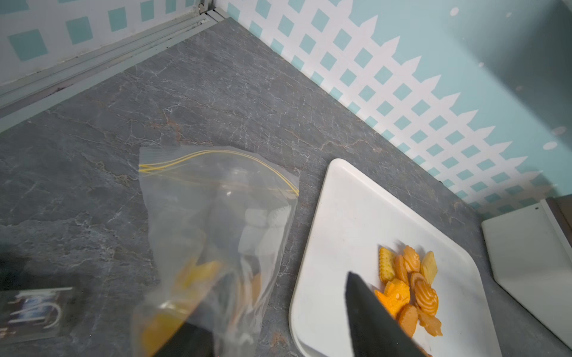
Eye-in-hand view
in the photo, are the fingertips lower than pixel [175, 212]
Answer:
Yes.
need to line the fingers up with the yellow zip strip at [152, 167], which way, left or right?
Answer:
Left.
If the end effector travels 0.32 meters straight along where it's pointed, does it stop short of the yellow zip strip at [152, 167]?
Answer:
No.
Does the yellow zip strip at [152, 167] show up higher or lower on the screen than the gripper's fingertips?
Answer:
Higher.
